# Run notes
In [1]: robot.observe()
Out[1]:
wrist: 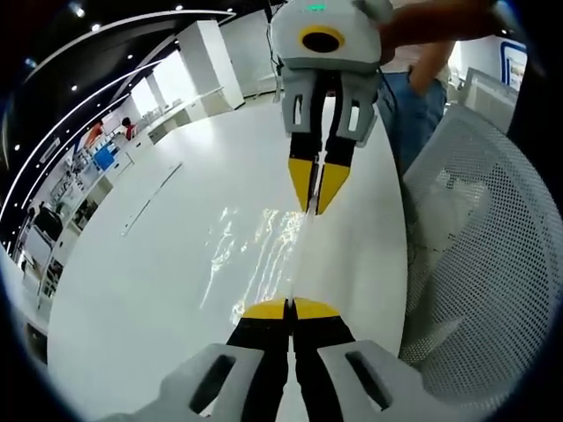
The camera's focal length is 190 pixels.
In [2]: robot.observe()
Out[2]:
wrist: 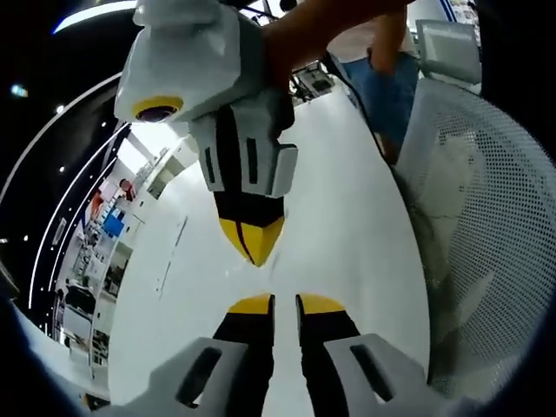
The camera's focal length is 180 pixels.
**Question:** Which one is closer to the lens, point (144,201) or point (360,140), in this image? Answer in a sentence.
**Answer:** Of point (144,201) and point (360,140), the lower depth value goes to point (360,140).

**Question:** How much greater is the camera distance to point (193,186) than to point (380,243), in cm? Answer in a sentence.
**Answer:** The distance from the camera to point (193,186) minus the distance to point (380,243) comes out to 52.3 centimetres.

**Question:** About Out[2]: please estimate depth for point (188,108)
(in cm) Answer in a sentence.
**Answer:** Relative to the camera, point (188,108) sits at a depth of 8.0 centimetres.

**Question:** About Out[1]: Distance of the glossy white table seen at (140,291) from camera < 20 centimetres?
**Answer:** Nope.

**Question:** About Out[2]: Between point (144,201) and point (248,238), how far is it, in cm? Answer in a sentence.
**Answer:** The distance from point (248,238) to point (144,201) is 258.9 centimetres.

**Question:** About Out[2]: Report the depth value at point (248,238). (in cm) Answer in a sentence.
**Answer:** The range from the camera to point (248,238) is 14.1 centimetres.

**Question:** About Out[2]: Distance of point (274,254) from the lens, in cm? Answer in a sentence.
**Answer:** The range from the camera to point (274,254) is 29.4 centimetres.

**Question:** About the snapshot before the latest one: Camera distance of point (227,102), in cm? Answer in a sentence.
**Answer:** The picture puts point (227,102) at a depth of 381.1 centimetres.

